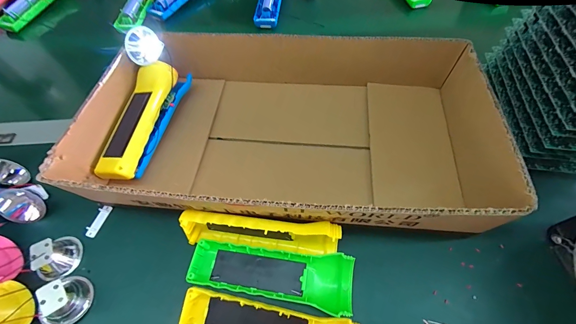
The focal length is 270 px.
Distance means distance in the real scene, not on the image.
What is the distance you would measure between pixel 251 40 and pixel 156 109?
0.145 metres

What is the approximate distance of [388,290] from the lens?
267 mm

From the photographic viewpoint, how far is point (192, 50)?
1.158ft

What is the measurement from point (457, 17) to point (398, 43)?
47.6cm

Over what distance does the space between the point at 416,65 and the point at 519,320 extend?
11.27 inches

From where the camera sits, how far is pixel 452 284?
0.262 meters

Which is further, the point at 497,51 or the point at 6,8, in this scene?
the point at 6,8

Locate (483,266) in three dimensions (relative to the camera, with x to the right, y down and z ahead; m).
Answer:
(0.193, 0.103, 0.270)

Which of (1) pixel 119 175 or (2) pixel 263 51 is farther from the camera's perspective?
(2) pixel 263 51

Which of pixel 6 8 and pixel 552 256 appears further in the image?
pixel 6 8

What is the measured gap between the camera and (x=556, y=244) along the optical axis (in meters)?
0.268

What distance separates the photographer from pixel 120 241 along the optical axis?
310mm

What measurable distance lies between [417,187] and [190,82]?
0.313 m

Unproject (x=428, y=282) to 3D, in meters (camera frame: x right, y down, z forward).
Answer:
(0.136, 0.116, 0.264)

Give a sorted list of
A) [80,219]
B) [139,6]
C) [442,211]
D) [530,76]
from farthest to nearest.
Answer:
[139,6] > [80,219] > [530,76] > [442,211]

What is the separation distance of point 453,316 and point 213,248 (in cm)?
23.5

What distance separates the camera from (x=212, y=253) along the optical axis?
28.2cm

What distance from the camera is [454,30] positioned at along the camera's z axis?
0.669 m

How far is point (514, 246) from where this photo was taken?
0.277 m

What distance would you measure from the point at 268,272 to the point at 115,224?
0.188m

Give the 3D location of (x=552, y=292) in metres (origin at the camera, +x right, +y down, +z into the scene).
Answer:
(0.248, 0.122, 0.256)

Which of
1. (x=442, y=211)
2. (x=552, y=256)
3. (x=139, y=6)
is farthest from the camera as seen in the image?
(x=139, y=6)

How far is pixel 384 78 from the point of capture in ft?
1.211
